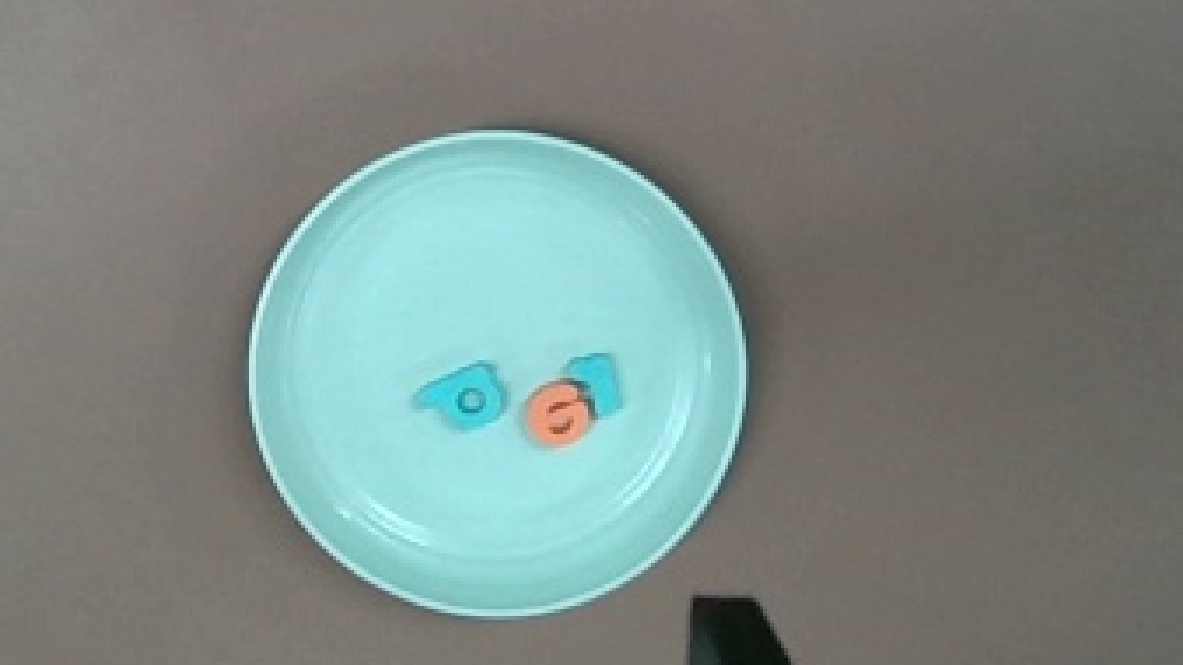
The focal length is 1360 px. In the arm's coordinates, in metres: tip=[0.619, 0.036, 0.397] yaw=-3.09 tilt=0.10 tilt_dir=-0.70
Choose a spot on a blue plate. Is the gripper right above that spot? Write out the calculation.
Blue plate: pixel (498, 330)
Going straight down, the gripper lands at: (426, 231)
Offset right in the image ≈ 0.030 m
Offset up in the image ≈ -0.042 m
Image right, in the arm's axes = (cos(yaw), sin(yaw)) = (cos(-3.09), sin(-3.09)) = (-0.999, -0.052)
Image up, in the arm's axes = (-sin(yaw), cos(yaw)) = (0.052, -0.999)
Move = offset right × image right + offset up × image up = 0.030 × (-0.999, -0.052) + (-0.042) × (0.052, -0.999) = (-0.032, 0.040) m
Target = tip + move = (0.619, 0.036) + (-0.032, 0.040) = (0.587, 0.076) m
Distance to move = √((-0.032)² + 0.040²) = 0.051 m
Lined up (within 0.02 m)? 0.051 ≥ 0.02, so no
